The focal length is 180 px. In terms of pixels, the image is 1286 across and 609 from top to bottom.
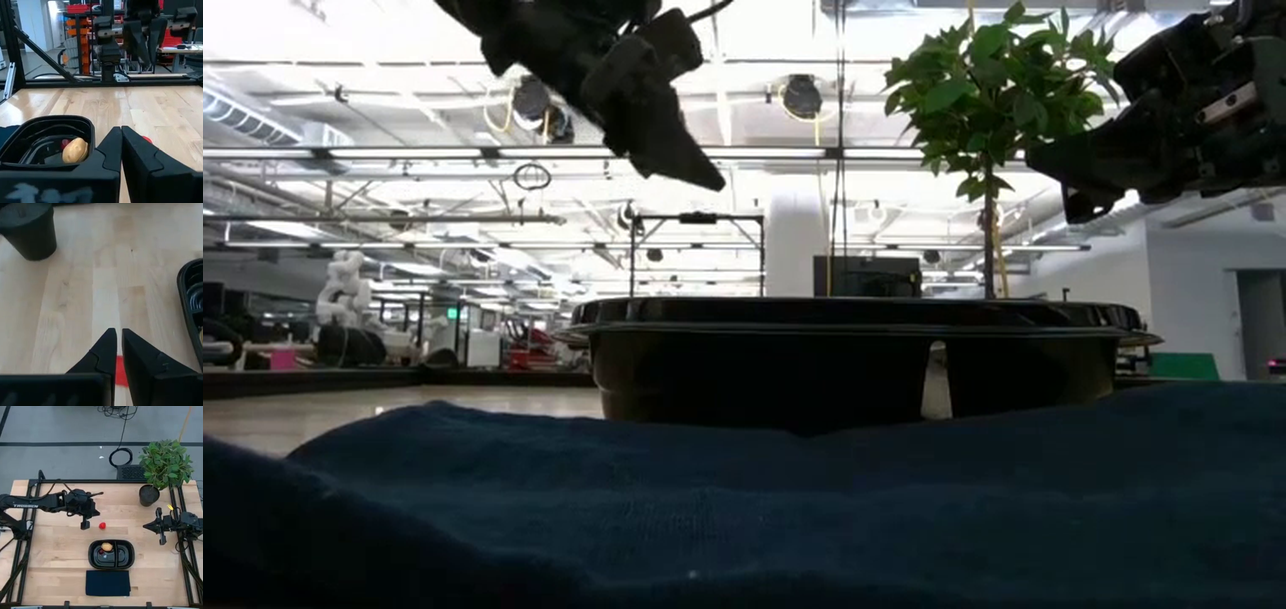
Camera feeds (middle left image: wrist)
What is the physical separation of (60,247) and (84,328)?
0.21 metres

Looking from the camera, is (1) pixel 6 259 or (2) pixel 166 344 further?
(1) pixel 6 259

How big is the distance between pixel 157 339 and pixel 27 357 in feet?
0.68

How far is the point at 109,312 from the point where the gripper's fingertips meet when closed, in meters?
0.21

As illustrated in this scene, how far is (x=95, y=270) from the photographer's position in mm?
368

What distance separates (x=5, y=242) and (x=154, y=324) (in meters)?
0.39

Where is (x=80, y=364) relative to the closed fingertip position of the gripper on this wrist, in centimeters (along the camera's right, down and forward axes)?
(-1.9, 0.1, -4.5)

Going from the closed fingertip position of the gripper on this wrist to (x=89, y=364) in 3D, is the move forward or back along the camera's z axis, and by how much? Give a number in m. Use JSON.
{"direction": "back", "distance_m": 0.045}

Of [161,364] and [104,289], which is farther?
[104,289]

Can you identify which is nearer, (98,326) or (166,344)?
(166,344)

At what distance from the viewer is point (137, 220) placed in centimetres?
43.8

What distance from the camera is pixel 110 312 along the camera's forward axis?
31.5 centimetres

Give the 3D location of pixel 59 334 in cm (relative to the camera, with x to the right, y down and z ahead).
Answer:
(-7.0, 4.9, 30.3)

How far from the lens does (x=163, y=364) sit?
6.4 centimetres

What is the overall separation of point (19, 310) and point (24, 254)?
12.6cm

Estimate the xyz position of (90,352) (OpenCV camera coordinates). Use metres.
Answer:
(-0.004, 0.019, 0.074)

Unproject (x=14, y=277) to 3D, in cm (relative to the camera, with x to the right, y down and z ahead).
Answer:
(-18.1, -5.7, 38.0)

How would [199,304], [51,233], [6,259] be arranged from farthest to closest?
[6,259] > [51,233] > [199,304]

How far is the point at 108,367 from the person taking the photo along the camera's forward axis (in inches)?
2.45

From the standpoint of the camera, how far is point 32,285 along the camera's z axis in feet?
1.20

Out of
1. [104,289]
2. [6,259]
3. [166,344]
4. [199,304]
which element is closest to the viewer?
[166,344]

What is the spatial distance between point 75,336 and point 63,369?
0.177 feet

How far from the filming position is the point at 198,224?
411 mm

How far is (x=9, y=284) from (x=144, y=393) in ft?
1.22

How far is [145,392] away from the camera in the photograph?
6.6cm

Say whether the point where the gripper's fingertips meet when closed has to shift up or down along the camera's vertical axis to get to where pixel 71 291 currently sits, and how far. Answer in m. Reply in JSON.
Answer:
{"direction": "up", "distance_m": 0.044}

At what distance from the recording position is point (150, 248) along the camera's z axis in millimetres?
387
